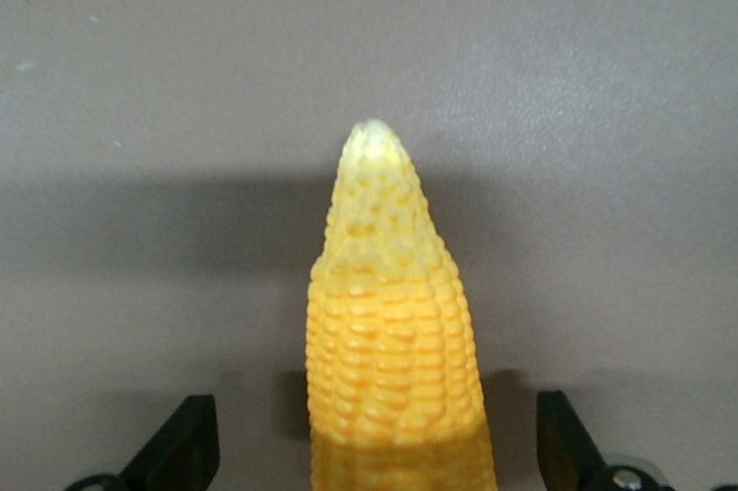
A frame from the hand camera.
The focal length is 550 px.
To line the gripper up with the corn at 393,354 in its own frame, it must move 3.0 centimetres up.
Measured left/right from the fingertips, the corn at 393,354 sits 0.6 centimetres right.
